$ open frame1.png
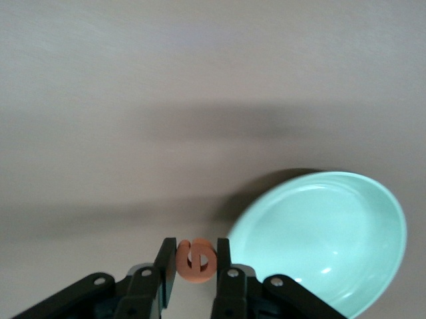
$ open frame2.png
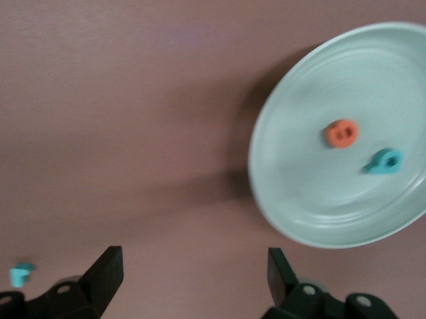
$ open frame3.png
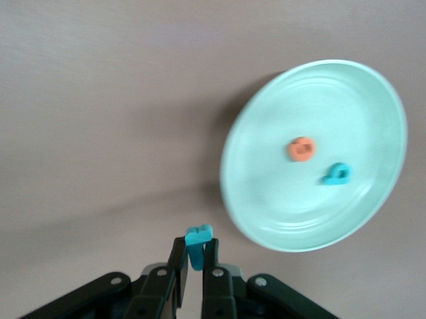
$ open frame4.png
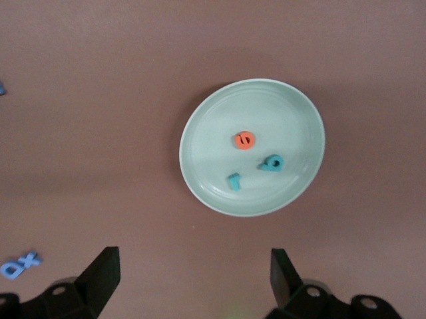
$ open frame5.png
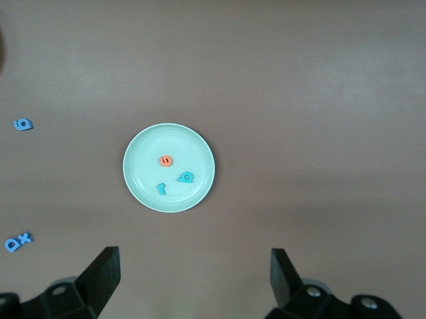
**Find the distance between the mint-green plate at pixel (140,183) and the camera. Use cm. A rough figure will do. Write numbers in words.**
fifty-eight centimetres

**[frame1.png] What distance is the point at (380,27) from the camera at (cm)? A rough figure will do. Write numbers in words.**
twenty-two centimetres

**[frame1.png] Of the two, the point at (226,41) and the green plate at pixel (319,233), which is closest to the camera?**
the point at (226,41)

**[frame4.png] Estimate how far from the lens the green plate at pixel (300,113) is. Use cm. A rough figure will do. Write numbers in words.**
thirty-four centimetres

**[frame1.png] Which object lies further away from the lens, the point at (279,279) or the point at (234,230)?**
the point at (234,230)

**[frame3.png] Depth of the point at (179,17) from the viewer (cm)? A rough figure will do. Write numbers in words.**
twenty-one centimetres

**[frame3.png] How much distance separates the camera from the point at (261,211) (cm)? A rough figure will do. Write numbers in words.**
twenty-eight centimetres

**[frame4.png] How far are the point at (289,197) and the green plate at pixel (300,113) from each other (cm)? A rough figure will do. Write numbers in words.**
twelve centimetres

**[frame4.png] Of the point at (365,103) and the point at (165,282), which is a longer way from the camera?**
the point at (165,282)

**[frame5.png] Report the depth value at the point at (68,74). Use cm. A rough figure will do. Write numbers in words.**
fifty-five centimetres

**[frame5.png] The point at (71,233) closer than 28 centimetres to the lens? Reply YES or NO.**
NO

